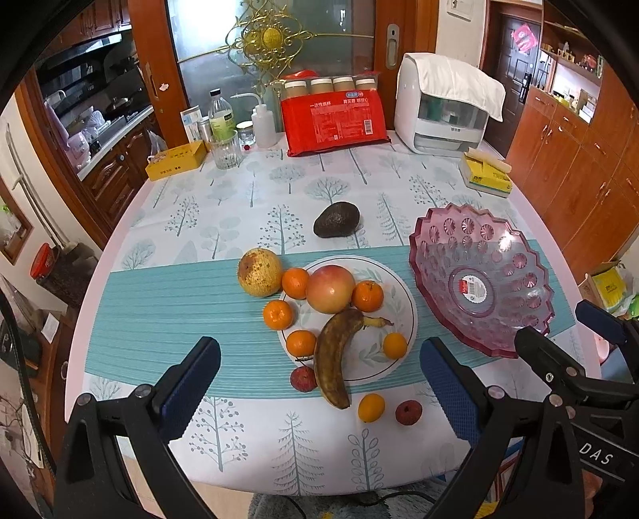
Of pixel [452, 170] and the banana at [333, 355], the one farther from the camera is pixel [452, 170].
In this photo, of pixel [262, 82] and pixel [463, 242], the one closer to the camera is pixel [463, 242].
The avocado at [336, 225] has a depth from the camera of 40 centimetres.
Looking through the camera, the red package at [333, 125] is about 54 centimetres away.
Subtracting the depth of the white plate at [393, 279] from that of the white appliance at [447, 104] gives 9 centimetres.
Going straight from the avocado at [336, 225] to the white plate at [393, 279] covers 13 centimetres.
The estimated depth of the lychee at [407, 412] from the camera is 24 centimetres.
